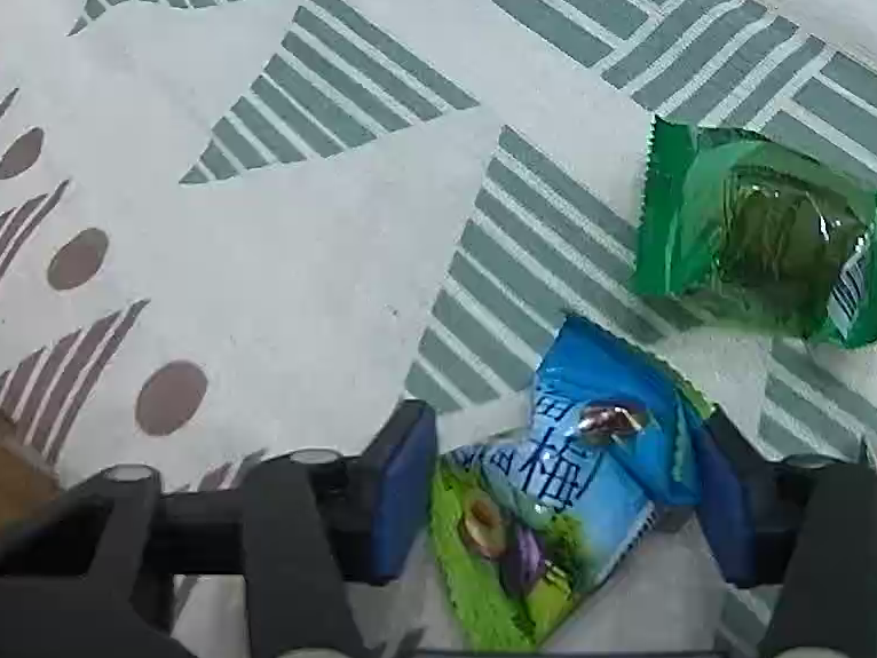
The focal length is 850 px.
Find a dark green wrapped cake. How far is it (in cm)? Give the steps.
Position in the image: (763, 236)
Edges: (754, 332), (782, 144)
Size in the image = sqrt((782 - 754)^2 + (332 - 144)^2) = 190 px
Actual size ≈ 4.0 cm
Depth = focal length * actual size / size in the image = 850 * 4.0 / 190 = 17.9 cm
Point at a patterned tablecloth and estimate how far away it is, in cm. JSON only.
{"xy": [459, 7], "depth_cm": 23.9}
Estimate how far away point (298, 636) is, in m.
0.064
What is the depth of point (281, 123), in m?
0.213
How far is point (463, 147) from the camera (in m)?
0.210
